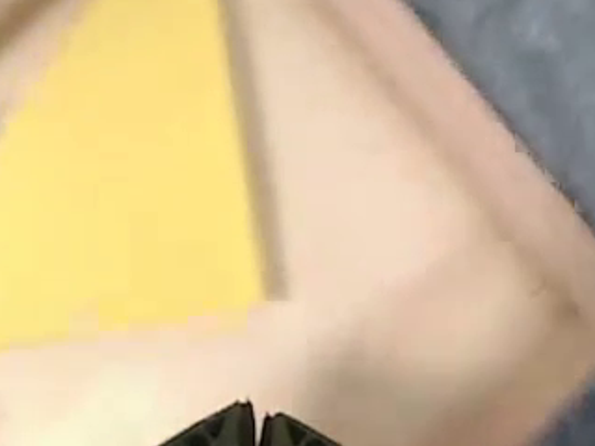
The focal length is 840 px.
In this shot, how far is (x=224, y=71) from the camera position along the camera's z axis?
14.7 cm

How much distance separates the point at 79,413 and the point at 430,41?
89 mm

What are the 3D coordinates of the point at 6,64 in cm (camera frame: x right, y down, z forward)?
(-4.8, -2.6, 14.4)

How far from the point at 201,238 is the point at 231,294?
0.43 inches

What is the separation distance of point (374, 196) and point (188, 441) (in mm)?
61

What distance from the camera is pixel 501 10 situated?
158mm

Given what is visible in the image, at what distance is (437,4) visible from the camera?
0.156 m

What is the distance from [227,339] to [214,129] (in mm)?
37

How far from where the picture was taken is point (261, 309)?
0.498 feet

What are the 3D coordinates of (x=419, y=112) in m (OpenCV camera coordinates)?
(0.021, -0.019, 0.148)

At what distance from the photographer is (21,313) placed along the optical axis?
0.142 meters

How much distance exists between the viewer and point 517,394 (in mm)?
149

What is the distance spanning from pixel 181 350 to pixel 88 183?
0.109 ft

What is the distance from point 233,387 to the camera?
0.496ft

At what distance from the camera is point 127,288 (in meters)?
0.144

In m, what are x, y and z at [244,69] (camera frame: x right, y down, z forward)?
(-0.009, -0.027, 0.151)

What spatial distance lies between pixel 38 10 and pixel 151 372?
0.064 meters

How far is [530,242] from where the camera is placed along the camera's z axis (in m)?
0.149
